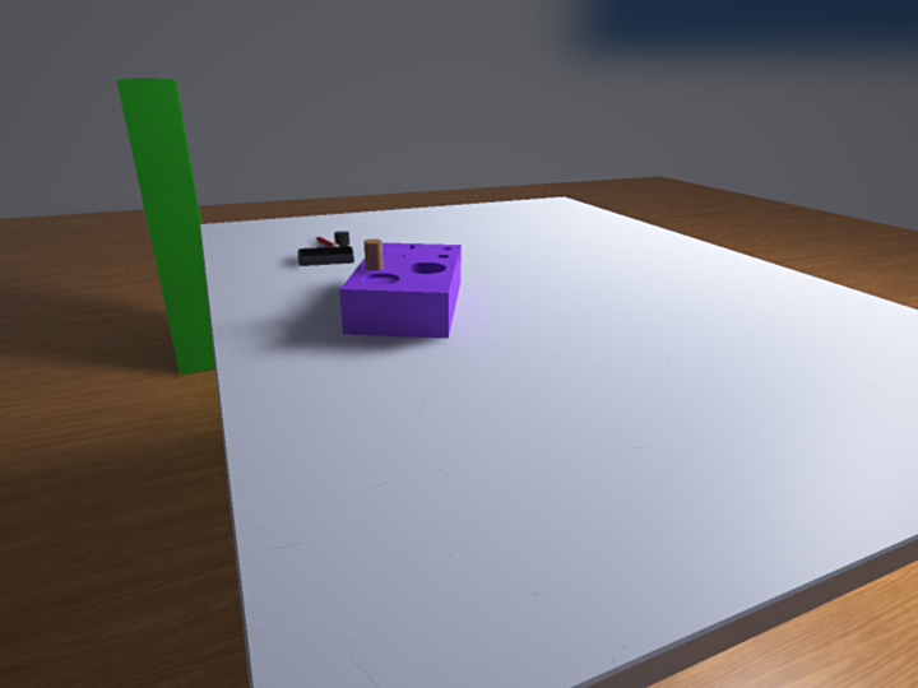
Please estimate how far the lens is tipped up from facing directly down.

65°.

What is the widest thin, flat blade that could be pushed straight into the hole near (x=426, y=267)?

5 cm.

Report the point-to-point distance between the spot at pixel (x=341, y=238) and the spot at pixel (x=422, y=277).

40 cm.

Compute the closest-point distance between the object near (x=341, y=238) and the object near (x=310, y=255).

6 cm.

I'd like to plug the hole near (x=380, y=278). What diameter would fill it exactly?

5 cm.

